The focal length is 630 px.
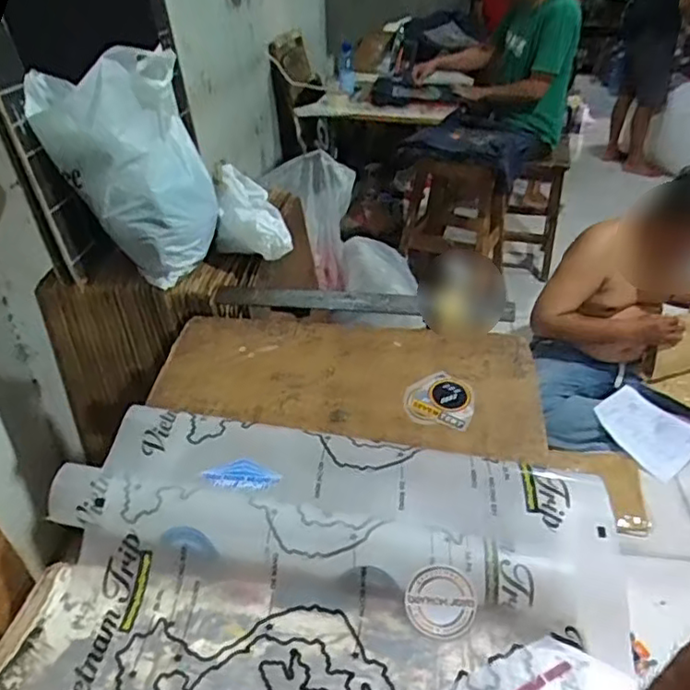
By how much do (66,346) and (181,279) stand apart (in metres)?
0.307

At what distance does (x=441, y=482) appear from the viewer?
2.470 ft

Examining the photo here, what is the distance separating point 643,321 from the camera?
1.960 m

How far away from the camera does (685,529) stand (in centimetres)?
170.9

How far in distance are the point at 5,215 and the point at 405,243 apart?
156.7cm

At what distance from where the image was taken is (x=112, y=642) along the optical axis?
652 millimetres

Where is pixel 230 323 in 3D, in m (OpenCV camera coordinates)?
(-0.191, -0.036, 1.056)

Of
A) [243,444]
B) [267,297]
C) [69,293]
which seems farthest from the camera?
[69,293]

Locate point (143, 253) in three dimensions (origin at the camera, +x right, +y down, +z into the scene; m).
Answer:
(-0.381, -0.173, 1.197)

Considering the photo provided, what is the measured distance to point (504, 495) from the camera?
0.736 m

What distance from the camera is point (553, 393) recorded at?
195.6cm

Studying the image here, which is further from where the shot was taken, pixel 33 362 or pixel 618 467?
pixel 618 467

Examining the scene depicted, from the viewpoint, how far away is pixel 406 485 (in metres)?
0.747

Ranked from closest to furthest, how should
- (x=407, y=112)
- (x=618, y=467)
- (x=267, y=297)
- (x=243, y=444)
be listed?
(x=243, y=444) → (x=267, y=297) → (x=618, y=467) → (x=407, y=112)

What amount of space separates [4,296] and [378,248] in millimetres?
1033

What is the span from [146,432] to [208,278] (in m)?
0.496

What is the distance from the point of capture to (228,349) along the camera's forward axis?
39.88 inches

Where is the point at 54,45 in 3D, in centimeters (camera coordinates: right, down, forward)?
(-50.2, -51.8, 109.6)

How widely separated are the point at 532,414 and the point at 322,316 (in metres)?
0.375

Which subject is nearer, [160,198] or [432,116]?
[160,198]

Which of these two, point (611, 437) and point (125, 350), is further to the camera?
point (611, 437)

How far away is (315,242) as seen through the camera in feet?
6.451

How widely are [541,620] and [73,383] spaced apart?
1.088 m
